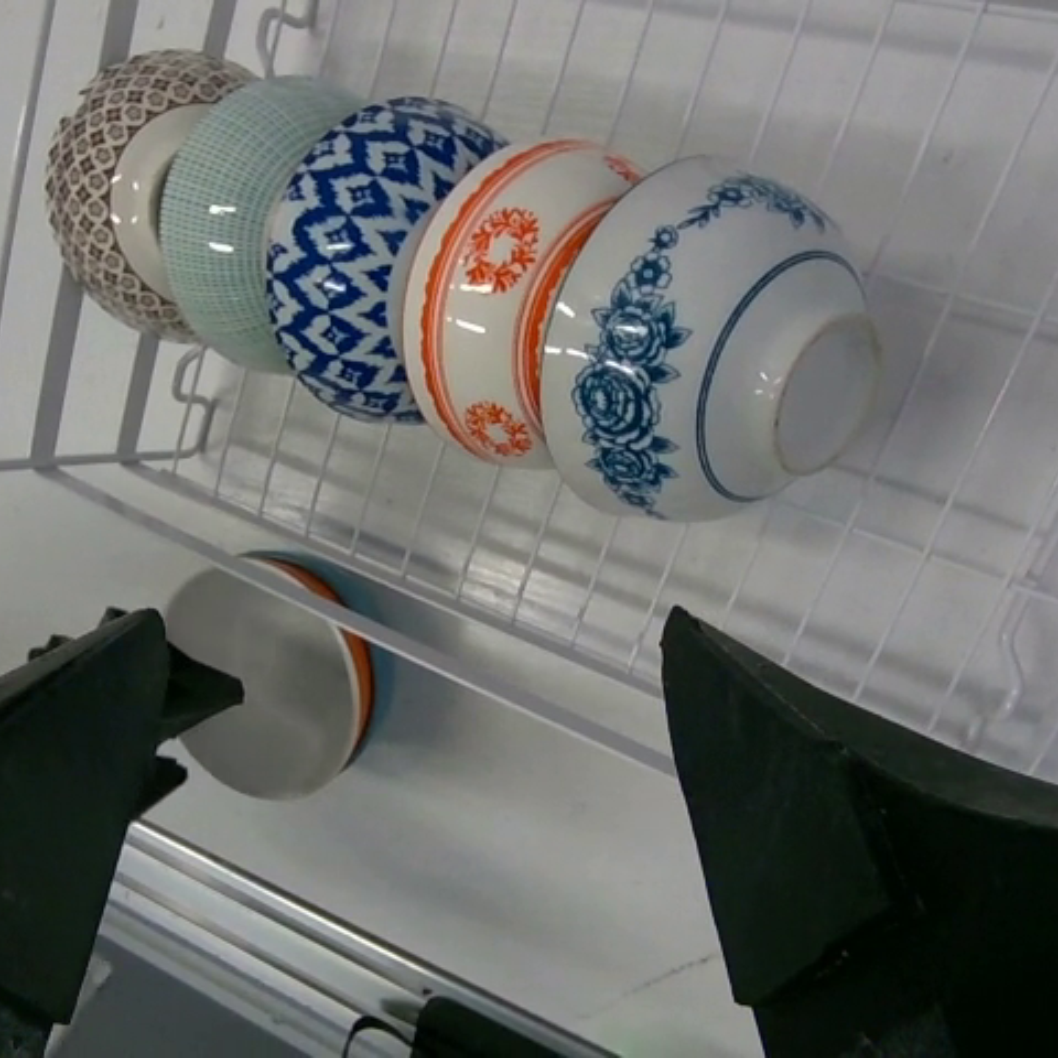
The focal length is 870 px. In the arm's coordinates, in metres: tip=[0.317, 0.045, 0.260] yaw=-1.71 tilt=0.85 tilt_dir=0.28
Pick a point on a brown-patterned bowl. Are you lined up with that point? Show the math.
Brown-patterned bowl: pixel (111, 153)
Spot straight below the gripper: (675, 503)
Gap right in the image ≈ -0.178 m
Gap up in the image ≈ 0.132 m
Image right, in the arm's axes = (cos(yaw), sin(yaw)) = (cos(-1.71), sin(-1.71)) = (-0.139, -0.990)
Image up, in the arm's axes = (-sin(yaw), cos(yaw)) = (0.990, -0.139)
Move = gap right × image right + gap up × image up = -0.178 × (-0.139, -0.990) + 0.132 × (0.990, -0.139) = (0.155, 0.158) m
Goal = tip + move = (0.317, 0.045) + (0.155, 0.158) = (0.472, 0.203) m
Distance to move = √(0.155² + 0.158²) = 0.221 m
Lined up (within 0.02 m)? 0.221 ≥ 0.02, so no
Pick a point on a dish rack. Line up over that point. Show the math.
Dish rack: pixel (940, 578)
Spot straight below the gripper: (675, 503)
Gap right in the image ≈ 0.103 m
Gap up in the image ≈ -0.025 m
Image right, in the arm's axes = (cos(yaw), sin(yaw)) = (cos(-1.71), sin(-1.71)) = (-0.139, -0.990)
Image up, in the arm's axes = (-sin(yaw), cos(yaw)) = (0.990, -0.139)
Move = gap right × image right + gap up × image up = 0.103 × (-0.139, -0.990) + (-0.025) × (0.990, -0.139) = (-0.039, -0.098) m
Goal = tip + move = (0.317, 0.045) + (-0.039, -0.098) = (0.278, -0.053) m
Distance to move = √((-0.039)² + (-0.098)²) = 0.105 m
Already lined up (within 0.02 m)? 0.105 ≥ 0.02, so no
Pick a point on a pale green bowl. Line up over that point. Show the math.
Pale green bowl: pixel (234, 164)
Spot straight below the gripper: (675, 503)
Gap right in the image ≈ -0.123 m
Gap up in the image ≈ 0.121 m
Image right, in the arm's axes = (cos(yaw), sin(yaw)) = (cos(-1.71), sin(-1.71)) = (-0.139, -0.990)
Image up, in the arm's axes = (-sin(yaw), cos(yaw)) = (0.990, -0.139)
Move = gap right × image right + gap up × image up = -0.123 × (-0.139, -0.990) + 0.121 × (0.990, -0.139) = (0.137, 0.105) m
Goal = tip + move = (0.317, 0.045) + (0.137, 0.105) = (0.454, 0.150) m
Distance to move = √(0.137² + 0.105²) = 0.173 m
Already lined up (within 0.02 m)? 0.173 ≥ 0.02, so no
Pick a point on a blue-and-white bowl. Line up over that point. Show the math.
Blue-and-white bowl: pixel (366, 186)
Spot straight below the gripper: (675, 503)
Gap right in the image ≈ -0.073 m
Gap up in the image ≈ 0.109 m
Image right, in the arm's axes = (cos(yaw), sin(yaw)) = (cos(-1.71), sin(-1.71)) = (-0.139, -0.990)
Image up, in the arm's axes = (-sin(yaw), cos(yaw)) = (0.990, -0.139)
Move = gap right × image right + gap up × image up = -0.073 × (-0.139, -0.990) + 0.109 × (0.990, -0.139) = (0.118, 0.057) m
Goal = tip + move = (0.317, 0.045) + (0.118, 0.057) = (0.435, 0.102) m
Distance to move = √(0.118² + 0.057²) = 0.131 m
Already lined up (within 0.02 m)? 0.131 ≥ 0.02, so no
